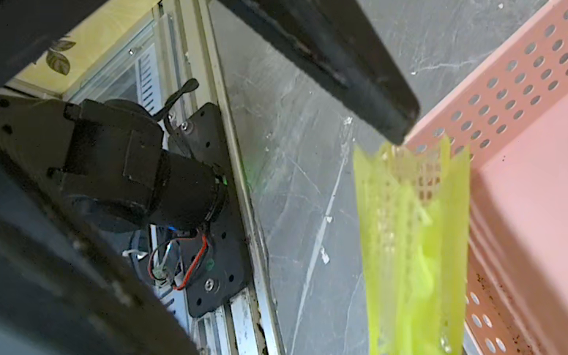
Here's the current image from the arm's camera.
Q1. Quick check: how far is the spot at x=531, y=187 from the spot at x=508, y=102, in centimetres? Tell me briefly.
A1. Straight-line distance, the spot at x=531, y=187 to the spot at x=508, y=102: 5.9 cm.

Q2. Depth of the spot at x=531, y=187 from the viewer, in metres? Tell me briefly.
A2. In camera coordinates, the spot at x=531, y=187 has a depth of 0.313 m.

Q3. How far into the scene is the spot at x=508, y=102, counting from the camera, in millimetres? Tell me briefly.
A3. The camera sees the spot at x=508, y=102 at a depth of 298 mm.

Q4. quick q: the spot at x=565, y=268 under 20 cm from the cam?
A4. No.

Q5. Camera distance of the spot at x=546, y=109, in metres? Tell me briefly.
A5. The estimated depth of the spot at x=546, y=109 from the camera is 0.315 m.

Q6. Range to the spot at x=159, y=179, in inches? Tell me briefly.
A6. The camera sees the spot at x=159, y=179 at a depth of 17.6 in.

